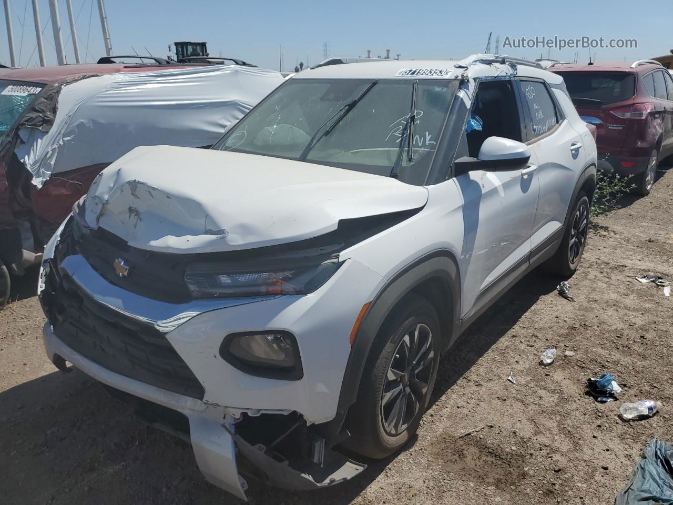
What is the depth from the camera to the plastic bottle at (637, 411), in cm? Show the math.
Edges: (619, 412), (661, 407)
Physical size across the view ≈ 24.8 cm
Apparent size = sqrt((661 - 619)^2 + (412 - 407)^2) = 42 px
Focal length ≈ 550 px
Distance from the camera = focal length * physical size / apparent size = 550 * 24.8 / 42 = 324.8 cm
